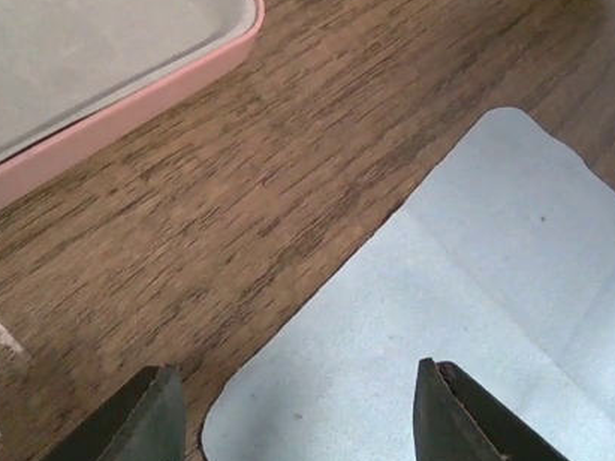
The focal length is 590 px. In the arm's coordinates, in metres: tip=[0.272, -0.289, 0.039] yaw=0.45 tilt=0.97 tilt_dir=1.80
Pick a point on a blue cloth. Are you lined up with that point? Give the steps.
Blue cloth: pixel (530, 318)
Where the gripper would land, going straight down: (258, 421)
Offset right in the picture ≈ 0.070 m
Offset up in the picture ≈ 0.027 m
Picture right, in the arm's axes = (cos(yaw), sin(yaw)) = (cos(0.45), sin(0.45)) = (0.900, 0.435)
Picture up, in the arm's axes = (-sin(yaw), cos(yaw)) = (-0.435, 0.900)
Move = offset right * picture right + offset up * picture up = 0.070 * (0.900, 0.435) + 0.027 * (-0.435, 0.900) = (0.051, 0.055) m
New position = tip + move = (0.272, -0.289) + (0.051, 0.055) = (0.323, -0.234) m
Length of the move = sqrt(0.051^2 + 0.055^2) = 0.075 m
Lined up (within 0.02 m)? 0.075 >= 0.02, so no
